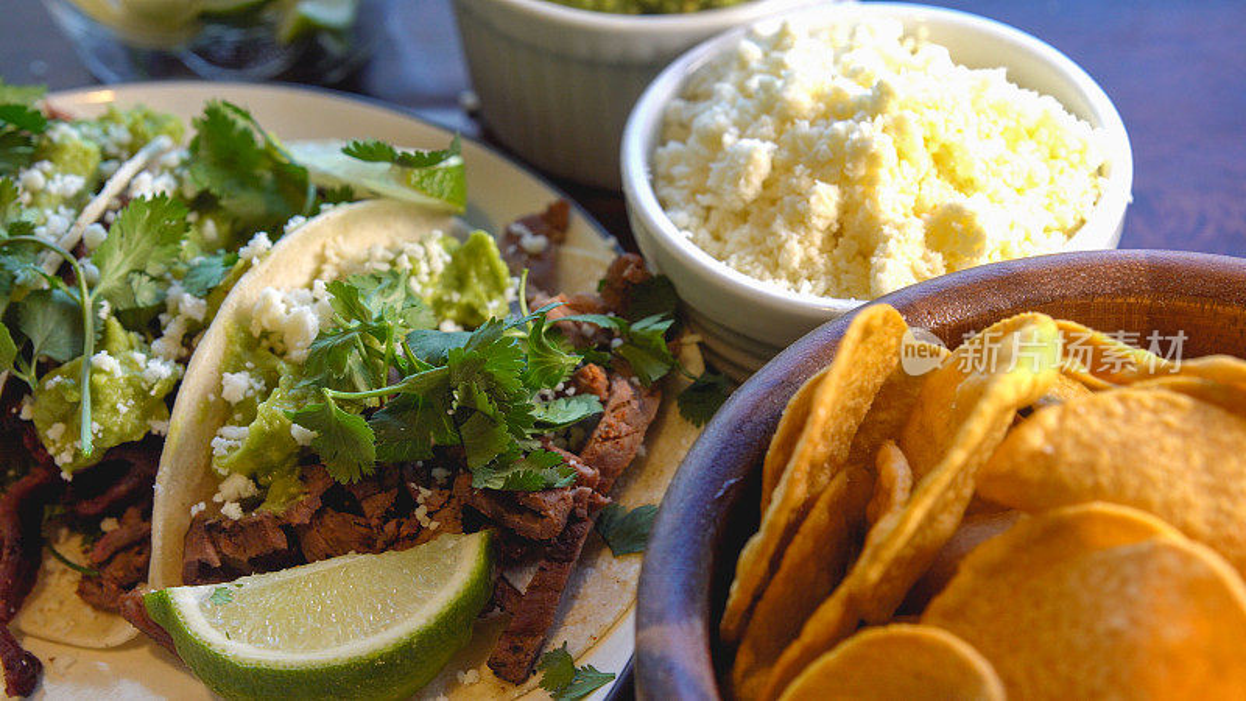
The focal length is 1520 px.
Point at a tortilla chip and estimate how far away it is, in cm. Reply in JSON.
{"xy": [818, 450], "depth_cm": 21.6}
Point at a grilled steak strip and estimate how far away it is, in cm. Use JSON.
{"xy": [577, 531], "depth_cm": 27.5}
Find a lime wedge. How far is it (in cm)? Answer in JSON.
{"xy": [383, 176], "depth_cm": 32.2}
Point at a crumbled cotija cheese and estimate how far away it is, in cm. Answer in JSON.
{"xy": [869, 161], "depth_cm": 27.8}
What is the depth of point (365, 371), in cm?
27.8
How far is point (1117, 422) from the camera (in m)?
0.21
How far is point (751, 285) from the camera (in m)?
0.28
